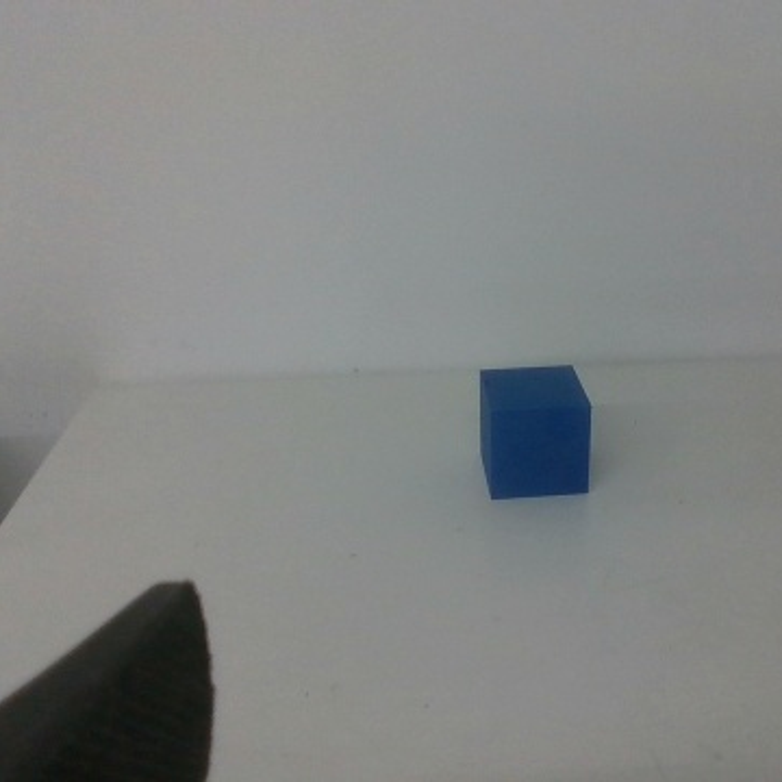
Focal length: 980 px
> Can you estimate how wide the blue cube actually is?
about 5.4cm
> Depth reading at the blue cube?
about 48.6cm
